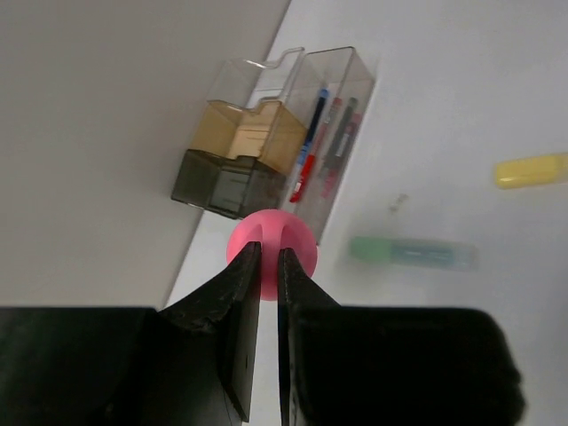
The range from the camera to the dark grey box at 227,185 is 21 inches.
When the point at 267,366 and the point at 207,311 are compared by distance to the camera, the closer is the point at 207,311.
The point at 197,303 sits 3 inches from the camera.
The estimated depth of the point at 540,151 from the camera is 12 inches.
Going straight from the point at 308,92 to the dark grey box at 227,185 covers 7 inches.
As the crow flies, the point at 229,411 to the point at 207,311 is 1 inch.
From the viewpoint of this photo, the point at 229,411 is 3 inches away.
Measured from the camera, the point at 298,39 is 22 inches away.
